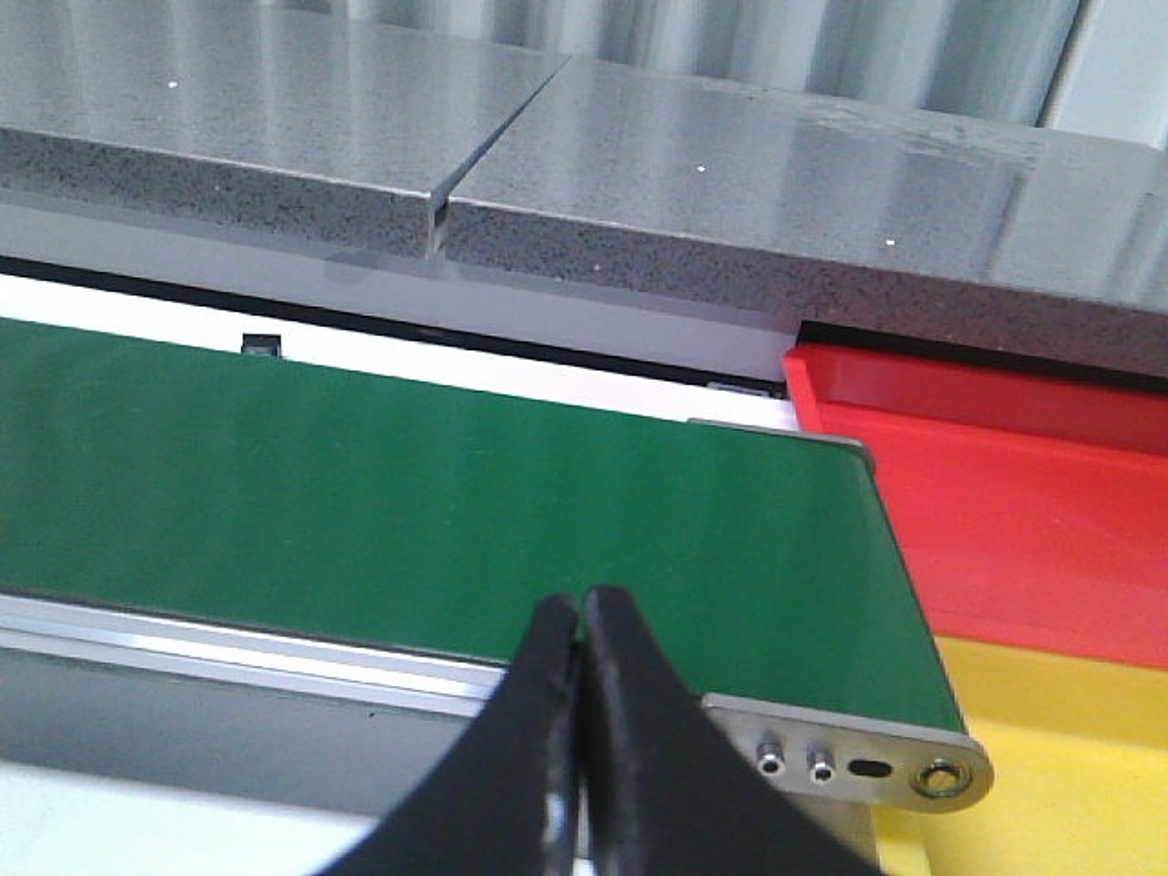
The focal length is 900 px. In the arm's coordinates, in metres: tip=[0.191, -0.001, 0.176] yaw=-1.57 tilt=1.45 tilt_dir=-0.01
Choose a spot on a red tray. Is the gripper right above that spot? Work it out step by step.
Red tray: pixel (1022, 493)
Going straight down, the gripper lands: below the image
Gap right in the image ≈ 0.249 m
Gap up in the image ≈ 0.330 m
Image right, in the arm's axes = (cos(yaw), sin(yaw)) = (cos(-1.57), sin(-1.57)) = (0.001, -1.000)
Image up, in the arm's axes = (-sin(yaw), cos(yaw)) = (1.000, 0.001)
Move = gap right * image right + gap up * image up = 0.249 * (0.001, -1.000) + 0.330 * (1.000, 0.001) = (0.330, -0.249) m
New position = tip + move = (0.191, -0.001) + (0.330, -0.249) = (0.521, -0.250) m
Length of the move = sqrt(0.330^2 + (-0.249)^2) = 0.413 m
Lined up (within 0.02 m)? 0.413 >= 0.02, so no
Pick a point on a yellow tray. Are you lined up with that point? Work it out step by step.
Yellow tray: pixel (1077, 730)
Going straight down, the gripper lands: below the image
Gap right in the image ≈ 0.196 m
Gap up in the image ≈ 0.159 m
Image right, in the arm's axes = (cos(yaw), sin(yaw)) = (cos(-1.57), sin(-1.57)) = (0.001, -1.000)
Image up, in the arm's axes = (-sin(yaw), cos(yaw)) = (1.000, 0.001)
Move = gap right * image right + gap up * image up = 0.196 * (0.001, -1.000) + 0.159 * (1.000, 0.001) = (0.159, -0.196) m
New position = tip + move = (0.191, -0.001) + (0.159, -0.196) = (0.350, -0.197) m
Length of the move = sqrt(0.159^2 + (-0.196)^2) = 0.252 m
Lined up (within 0.02 m)? 0.252 >= 0.02, so no
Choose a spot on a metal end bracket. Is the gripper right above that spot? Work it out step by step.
Metal end bracket: pixel (860, 758)
Going straight down, the gripper lands: below the image
Gap right in the image ≈ 0.081 m
Gap up in the image ≈ 0.086 m
Image right, in the arm's axes = (cos(yaw), sin(yaw)) = (cos(-1.57), sin(-1.57)) = (0.001, -1.000)
Image up, in the arm's axes = (-sin(yaw), cos(yaw)) = (1.000, 0.001)
Move = gap right * image right + gap up * image up = 0.081 * (0.001, -1.000) + 0.086 * (1.000, 0.001) = (0.086, -0.081) m
New position = tip + move = (0.191, -0.001) + (0.086, -0.081) = (0.277, -0.082) m
Length of the move = sqrt(0.086^2 + (-0.081)^2) = 0.118 m
Lined up (within 0.02 m)? 0.118 >= 0.02, so no
